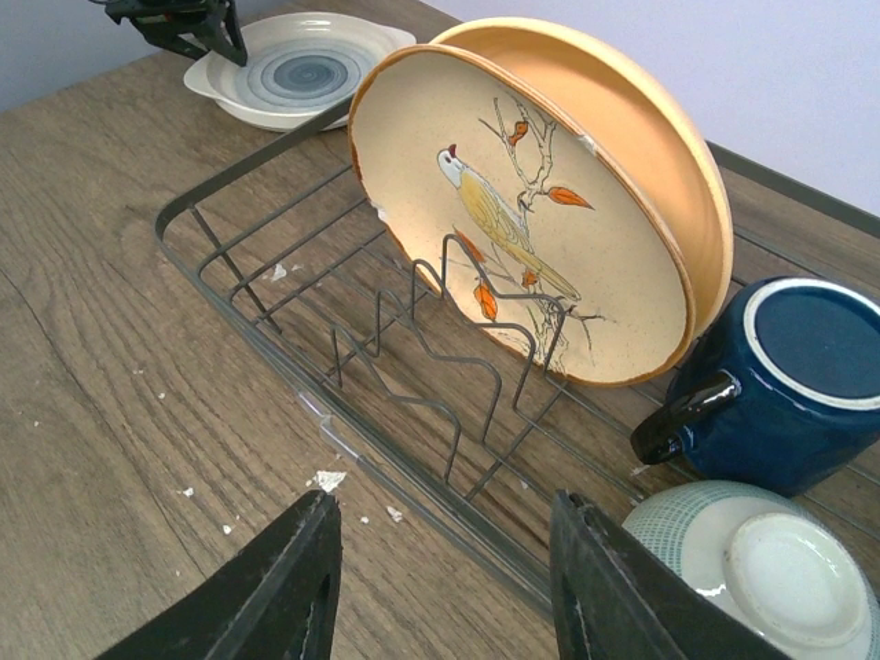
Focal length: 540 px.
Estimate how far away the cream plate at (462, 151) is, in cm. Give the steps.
Real span ≈ 18.4 cm
Edge pixels: (376, 69), (668, 368)
Span in pixels = sqrt((668 - 376)^2 + (368 - 69)^2) = 418 px
Distance = focal length * real span / span in pixels = 540 * 18.4 / 418 = 23.8 cm
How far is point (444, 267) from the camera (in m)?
0.318
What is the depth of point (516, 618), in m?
0.265
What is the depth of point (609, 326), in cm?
27.3
